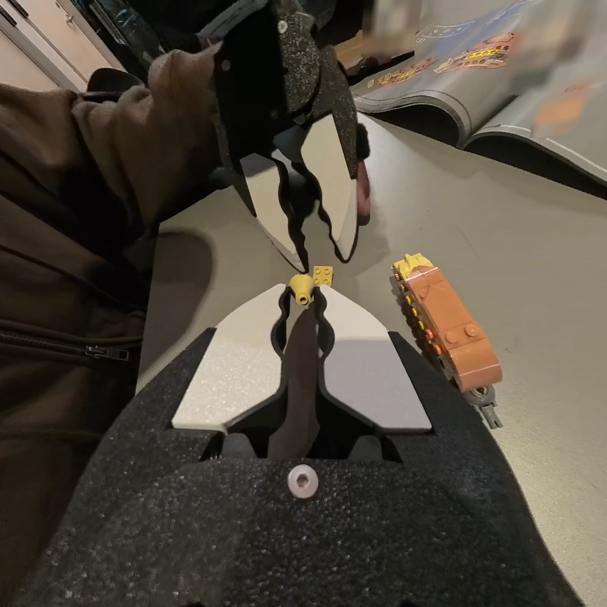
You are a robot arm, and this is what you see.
viewer distance to the plate located at (324, 275) ... 200 mm
viewer distance to the surface at (181, 361) ... 80 mm
viewer distance to the tan cone located at (301, 290) ... 133 mm
viewer distance to the surface at (433, 77) ... 211 mm
viewer distance to the surface at (281, 248) ... 202 mm
viewer distance to the surface at (263, 266) ... 234 mm
